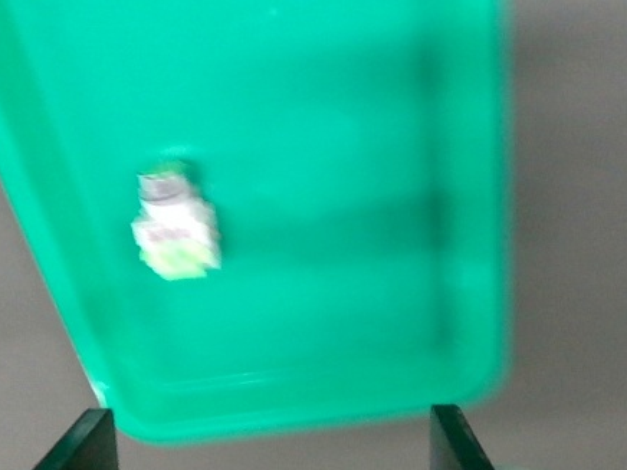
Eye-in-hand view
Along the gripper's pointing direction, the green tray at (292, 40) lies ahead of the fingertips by 14 centimeters.
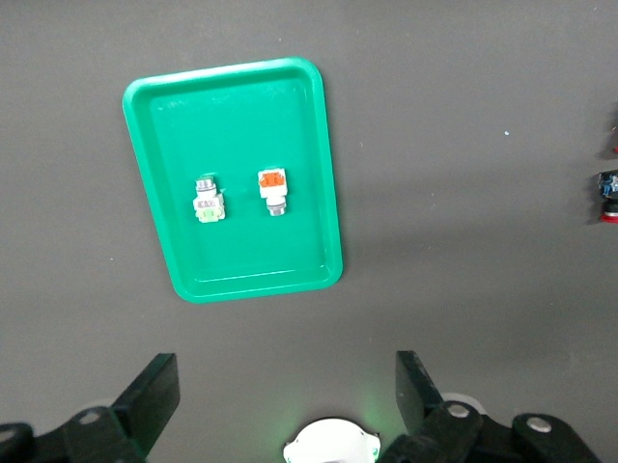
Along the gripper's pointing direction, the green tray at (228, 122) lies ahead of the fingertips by 38 centimeters.
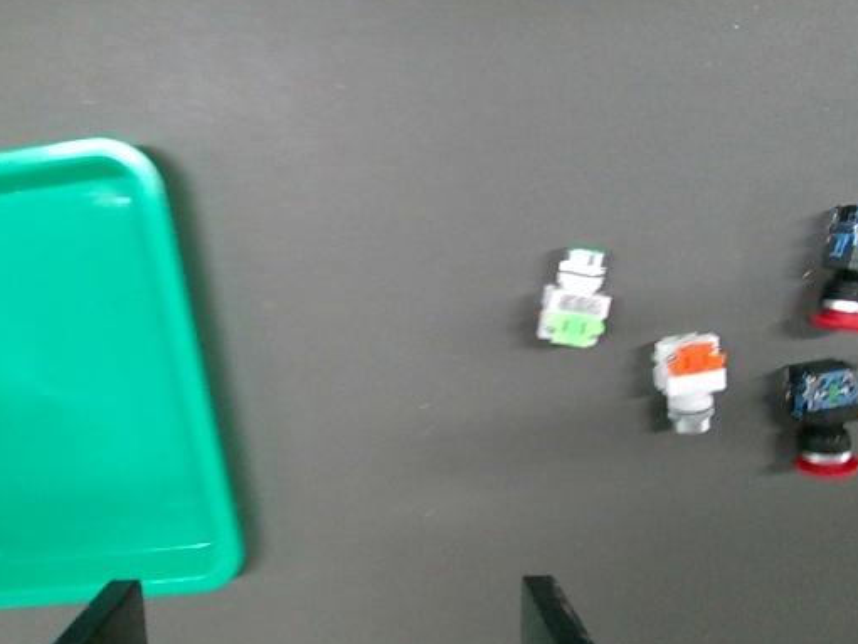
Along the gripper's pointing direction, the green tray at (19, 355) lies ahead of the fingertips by 32 centimeters.
